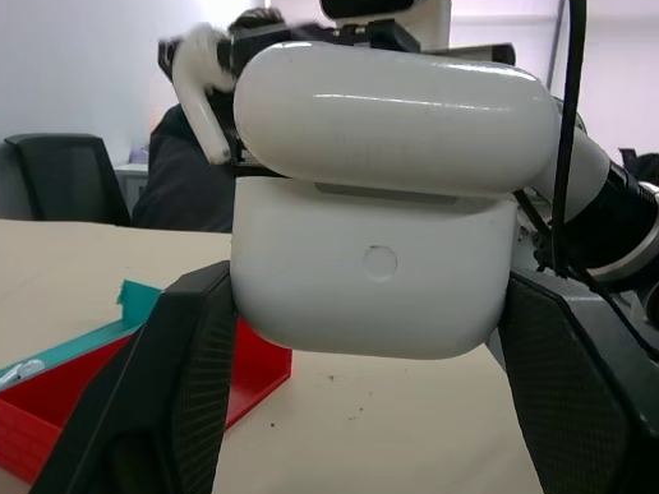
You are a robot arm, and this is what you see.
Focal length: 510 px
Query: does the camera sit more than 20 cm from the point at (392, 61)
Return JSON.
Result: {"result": false}
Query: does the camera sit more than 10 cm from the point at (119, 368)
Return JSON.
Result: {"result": false}
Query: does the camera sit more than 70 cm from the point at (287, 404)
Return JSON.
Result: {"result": false}
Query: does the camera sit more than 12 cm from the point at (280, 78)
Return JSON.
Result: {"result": false}
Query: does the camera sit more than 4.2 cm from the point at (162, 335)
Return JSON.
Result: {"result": true}
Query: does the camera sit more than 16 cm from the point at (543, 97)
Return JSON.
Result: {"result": false}
